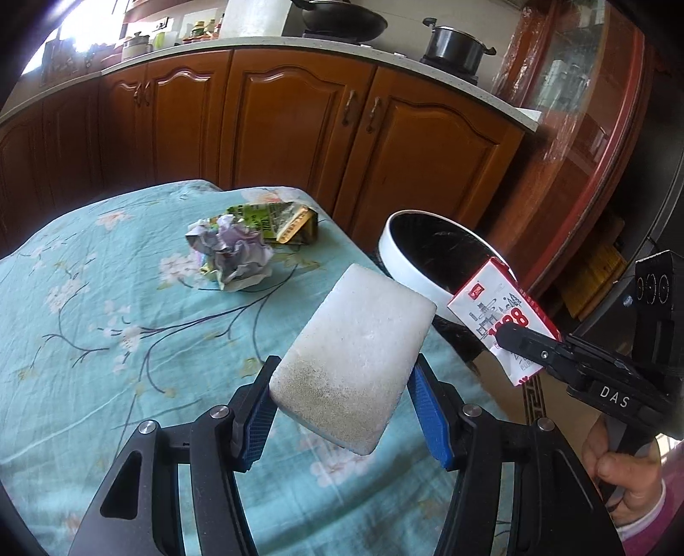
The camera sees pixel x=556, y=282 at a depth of 94.9 cm.
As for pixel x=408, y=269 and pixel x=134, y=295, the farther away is pixel x=408, y=269.
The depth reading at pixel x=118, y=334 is 16.1 cm.
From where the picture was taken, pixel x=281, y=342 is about 20.3 cm away.
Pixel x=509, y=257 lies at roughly 70.5 cm from the camera.
